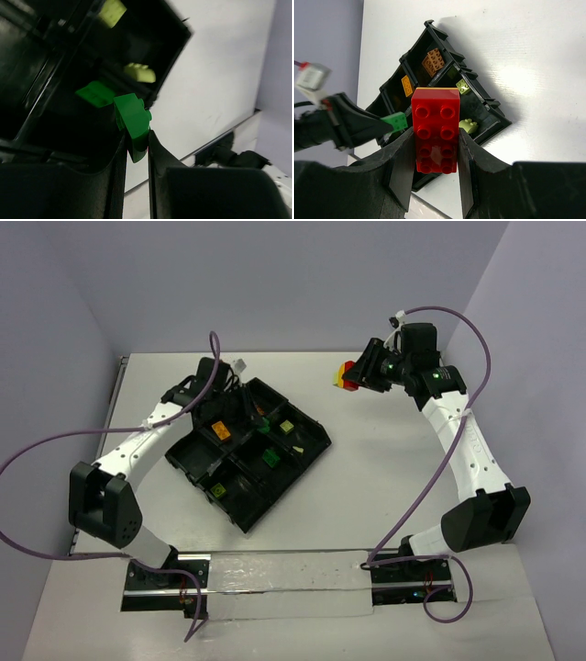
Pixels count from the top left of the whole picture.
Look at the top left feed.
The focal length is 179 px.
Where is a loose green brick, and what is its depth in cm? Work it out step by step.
Position in the image: (95, 93)
Edges: (85, 86), (111, 103)
Size in pixels = sqrt((111 - 85)^2 + (103 - 86)^2) = 31 px
Real size: about 4.5 cm
Distance = focal length * real size / size in pixels = 179 * 4.5 / 31 = 26.0 cm
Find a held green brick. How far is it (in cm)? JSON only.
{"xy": [132, 120], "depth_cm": 13.3}
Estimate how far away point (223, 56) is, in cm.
46.1
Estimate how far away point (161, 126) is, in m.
0.408
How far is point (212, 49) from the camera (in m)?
0.426
